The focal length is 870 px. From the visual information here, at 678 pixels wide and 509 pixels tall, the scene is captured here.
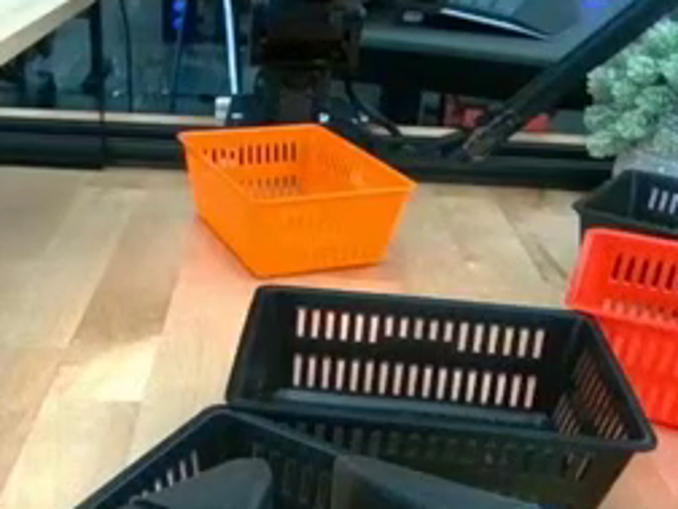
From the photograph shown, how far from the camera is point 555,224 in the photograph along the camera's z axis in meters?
0.686

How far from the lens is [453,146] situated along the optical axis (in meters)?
0.773

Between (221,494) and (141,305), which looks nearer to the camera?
(221,494)

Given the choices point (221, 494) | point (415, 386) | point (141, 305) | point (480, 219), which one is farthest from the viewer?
point (480, 219)

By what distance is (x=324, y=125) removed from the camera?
722 millimetres

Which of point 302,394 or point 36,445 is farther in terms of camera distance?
point 302,394

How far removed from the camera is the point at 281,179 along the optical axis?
2.208 feet

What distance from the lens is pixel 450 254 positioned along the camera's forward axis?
620mm

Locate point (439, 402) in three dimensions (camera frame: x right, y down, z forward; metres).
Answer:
(0.047, 0.072, 0.424)

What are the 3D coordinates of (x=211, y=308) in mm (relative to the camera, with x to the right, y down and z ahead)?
(-77, 32, 514)

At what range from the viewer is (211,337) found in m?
0.478

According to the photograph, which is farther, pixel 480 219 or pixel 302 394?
pixel 480 219

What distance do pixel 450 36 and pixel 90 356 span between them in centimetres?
73.1

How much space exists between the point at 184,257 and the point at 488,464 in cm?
30.6

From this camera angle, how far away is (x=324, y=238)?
1.838 feet

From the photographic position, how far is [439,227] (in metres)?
0.668

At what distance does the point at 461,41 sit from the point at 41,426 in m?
0.785

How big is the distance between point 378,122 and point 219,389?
42.2 cm

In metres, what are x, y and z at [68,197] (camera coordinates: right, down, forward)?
(-0.211, -0.044, 0.667)

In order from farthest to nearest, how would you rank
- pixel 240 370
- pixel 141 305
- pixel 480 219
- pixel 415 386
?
pixel 480 219, pixel 141 305, pixel 415 386, pixel 240 370

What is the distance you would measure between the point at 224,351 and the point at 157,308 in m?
0.065

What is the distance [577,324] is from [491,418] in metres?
0.059

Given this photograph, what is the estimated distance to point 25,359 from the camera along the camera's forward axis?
43.7 centimetres
